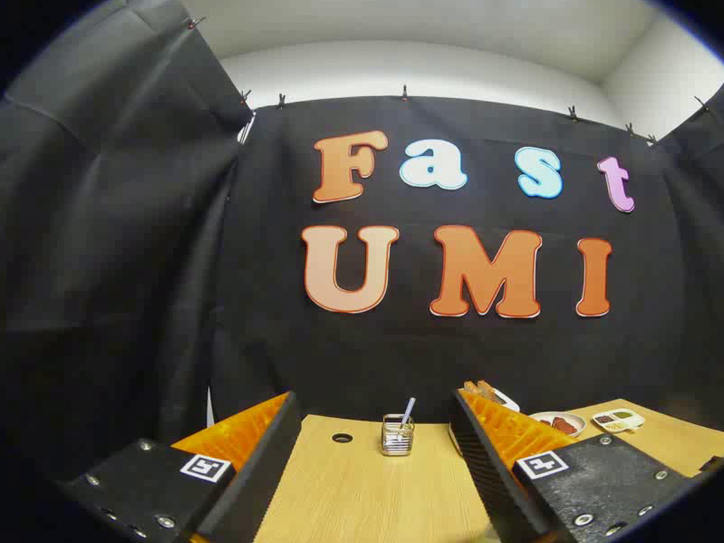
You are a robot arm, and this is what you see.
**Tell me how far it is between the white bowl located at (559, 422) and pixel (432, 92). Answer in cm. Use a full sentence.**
The distance of the white bowl located at (559, 422) from pixel (432, 92) is about 154.5cm.

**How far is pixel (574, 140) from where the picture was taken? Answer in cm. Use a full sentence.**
In this image, the depth of pixel (574, 140) is roughly 94.5cm.

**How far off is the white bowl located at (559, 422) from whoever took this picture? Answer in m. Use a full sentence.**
The camera sees the white bowl located at (559, 422) at a depth of 0.625m.

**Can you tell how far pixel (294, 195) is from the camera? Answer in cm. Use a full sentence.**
The estimated depth of pixel (294, 195) from the camera is 98.3cm.

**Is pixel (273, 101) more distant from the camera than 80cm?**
Yes

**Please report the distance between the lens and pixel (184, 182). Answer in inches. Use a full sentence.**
Measured from the camera, pixel (184, 182) is 28.8in away.

